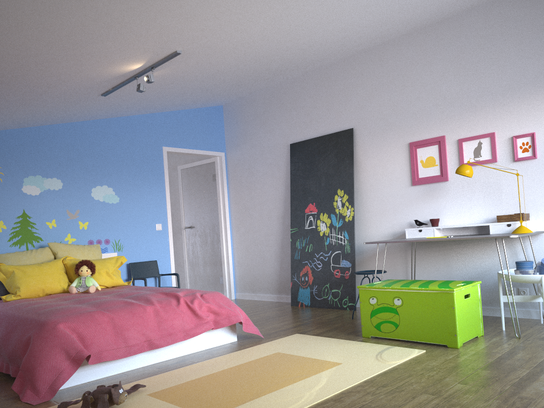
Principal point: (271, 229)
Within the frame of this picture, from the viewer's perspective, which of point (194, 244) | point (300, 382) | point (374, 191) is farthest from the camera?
point (194, 244)

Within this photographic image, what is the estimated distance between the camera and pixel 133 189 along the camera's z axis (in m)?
5.77

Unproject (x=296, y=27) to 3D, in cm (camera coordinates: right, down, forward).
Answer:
(18, -151, 351)

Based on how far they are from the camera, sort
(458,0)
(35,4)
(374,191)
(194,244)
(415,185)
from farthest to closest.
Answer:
(194,244)
(374,191)
(415,185)
(458,0)
(35,4)

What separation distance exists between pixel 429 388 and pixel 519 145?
2.57 metres

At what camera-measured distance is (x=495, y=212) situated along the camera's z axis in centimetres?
425

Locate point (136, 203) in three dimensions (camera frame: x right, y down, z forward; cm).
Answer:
(-166, -33, 579)

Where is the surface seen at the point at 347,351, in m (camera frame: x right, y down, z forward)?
(0.55, 0.88, 3.39)

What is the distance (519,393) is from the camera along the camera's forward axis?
2.35m

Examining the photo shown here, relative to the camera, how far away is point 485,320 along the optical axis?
413 centimetres

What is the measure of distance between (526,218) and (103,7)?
3.55 metres

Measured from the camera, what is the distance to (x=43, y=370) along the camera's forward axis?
9.35ft

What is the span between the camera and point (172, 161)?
25.7 feet

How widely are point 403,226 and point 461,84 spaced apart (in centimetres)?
148

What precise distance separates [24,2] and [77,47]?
751 millimetres

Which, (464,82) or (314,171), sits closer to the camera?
(464,82)

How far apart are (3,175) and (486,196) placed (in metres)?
4.70

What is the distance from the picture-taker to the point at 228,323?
3776mm

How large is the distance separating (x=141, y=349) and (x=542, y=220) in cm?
341

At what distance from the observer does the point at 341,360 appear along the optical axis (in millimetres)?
3161

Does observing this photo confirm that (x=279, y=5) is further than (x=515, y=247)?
No

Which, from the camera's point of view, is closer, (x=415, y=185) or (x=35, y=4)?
(x=35, y=4)

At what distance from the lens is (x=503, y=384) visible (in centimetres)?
250
